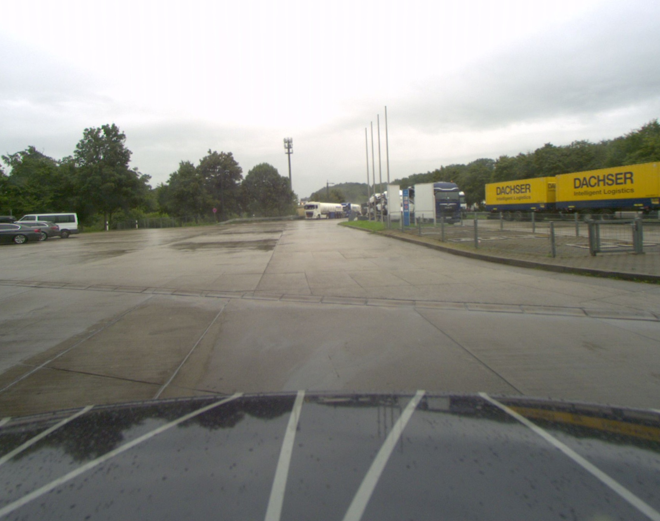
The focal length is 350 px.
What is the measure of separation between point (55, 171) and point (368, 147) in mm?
36055

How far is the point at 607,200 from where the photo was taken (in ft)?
86.9

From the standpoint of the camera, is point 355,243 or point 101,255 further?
point 355,243

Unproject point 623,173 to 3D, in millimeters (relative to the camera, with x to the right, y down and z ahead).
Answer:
(19789, -6047, 25169)

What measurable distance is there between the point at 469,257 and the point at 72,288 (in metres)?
10.7

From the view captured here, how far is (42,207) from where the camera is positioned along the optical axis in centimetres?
3504

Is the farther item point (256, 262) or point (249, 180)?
point (249, 180)

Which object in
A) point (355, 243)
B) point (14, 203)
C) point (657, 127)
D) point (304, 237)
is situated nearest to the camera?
point (355, 243)

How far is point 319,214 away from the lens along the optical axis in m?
68.9

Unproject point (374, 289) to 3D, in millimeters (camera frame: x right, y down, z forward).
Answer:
(867, 574, 7535)

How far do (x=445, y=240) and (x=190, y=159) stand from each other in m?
48.5

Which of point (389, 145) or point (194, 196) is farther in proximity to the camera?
point (194, 196)

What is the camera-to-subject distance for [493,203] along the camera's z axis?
37.9 metres

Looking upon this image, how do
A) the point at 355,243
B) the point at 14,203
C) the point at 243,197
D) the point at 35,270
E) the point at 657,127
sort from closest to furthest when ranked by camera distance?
the point at 35,270, the point at 355,243, the point at 14,203, the point at 657,127, the point at 243,197

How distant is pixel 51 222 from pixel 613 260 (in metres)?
31.1

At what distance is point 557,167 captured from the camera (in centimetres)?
5024

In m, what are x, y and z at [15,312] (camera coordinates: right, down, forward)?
(-5.76, 0.97, 6.18)

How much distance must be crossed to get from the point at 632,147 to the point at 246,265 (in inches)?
1933

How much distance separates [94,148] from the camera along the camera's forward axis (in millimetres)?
38006

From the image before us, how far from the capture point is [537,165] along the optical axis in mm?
52136

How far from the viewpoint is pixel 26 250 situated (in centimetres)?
1722

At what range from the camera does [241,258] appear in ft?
40.9

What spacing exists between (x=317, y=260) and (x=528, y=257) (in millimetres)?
6086
